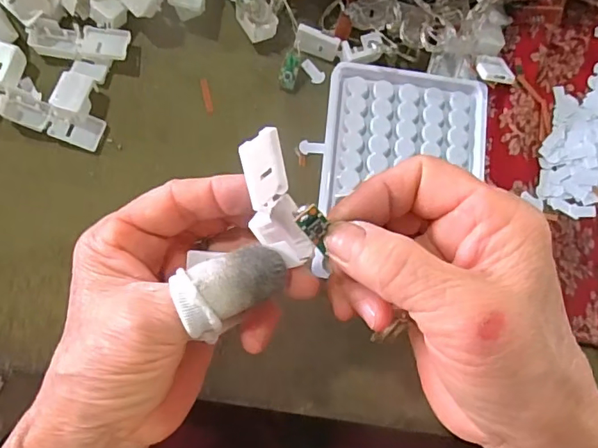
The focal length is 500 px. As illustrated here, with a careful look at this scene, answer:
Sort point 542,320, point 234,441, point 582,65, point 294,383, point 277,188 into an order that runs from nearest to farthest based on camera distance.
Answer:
point 542,320 → point 277,188 → point 294,383 → point 582,65 → point 234,441

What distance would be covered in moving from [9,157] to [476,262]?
26.1 cm

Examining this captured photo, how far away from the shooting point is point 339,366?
0.292m

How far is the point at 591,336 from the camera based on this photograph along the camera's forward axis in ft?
0.983

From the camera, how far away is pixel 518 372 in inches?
6.21

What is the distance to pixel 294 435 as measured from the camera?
1.255 ft

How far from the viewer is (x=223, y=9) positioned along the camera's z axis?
0.313m

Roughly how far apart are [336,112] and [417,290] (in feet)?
0.543

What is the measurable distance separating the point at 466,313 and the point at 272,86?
204 mm

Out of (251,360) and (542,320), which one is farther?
(251,360)

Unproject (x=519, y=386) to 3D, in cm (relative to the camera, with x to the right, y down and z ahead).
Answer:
(7.0, 5.2, 15.9)

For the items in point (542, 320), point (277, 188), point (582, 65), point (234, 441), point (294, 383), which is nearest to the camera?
point (542, 320)

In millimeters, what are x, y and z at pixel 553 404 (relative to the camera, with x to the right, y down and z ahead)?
(83, 59, 162)

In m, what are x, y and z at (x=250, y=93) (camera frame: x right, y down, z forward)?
(-0.030, -0.080, 0.308)

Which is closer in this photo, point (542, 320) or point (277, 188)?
point (542, 320)

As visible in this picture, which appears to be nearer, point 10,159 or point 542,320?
point 542,320

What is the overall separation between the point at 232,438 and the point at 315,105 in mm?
240

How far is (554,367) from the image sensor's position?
161 millimetres

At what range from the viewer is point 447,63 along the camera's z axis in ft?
1.057

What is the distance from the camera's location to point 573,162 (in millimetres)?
310

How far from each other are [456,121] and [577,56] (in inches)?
3.83

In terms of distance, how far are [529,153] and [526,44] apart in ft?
0.227

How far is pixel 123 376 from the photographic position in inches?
7.21
